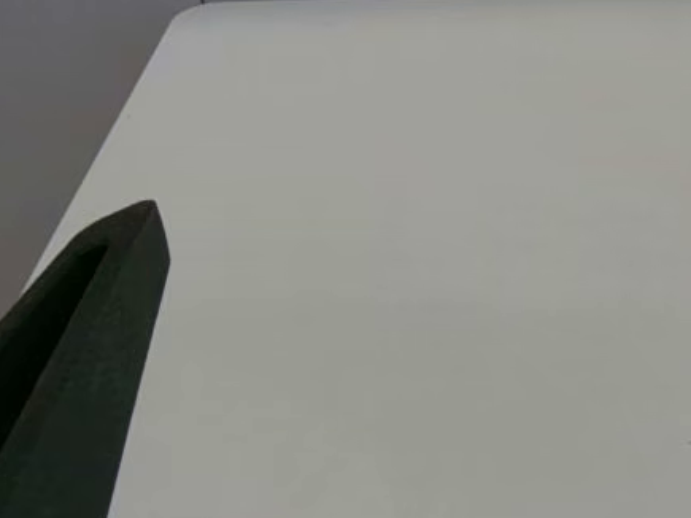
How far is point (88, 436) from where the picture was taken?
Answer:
3.8 inches
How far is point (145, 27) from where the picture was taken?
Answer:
30.5 inches
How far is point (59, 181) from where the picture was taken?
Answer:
34.4 inches
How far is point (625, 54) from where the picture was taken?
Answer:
25.2 inches
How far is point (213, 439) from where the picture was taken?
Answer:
17.0 inches
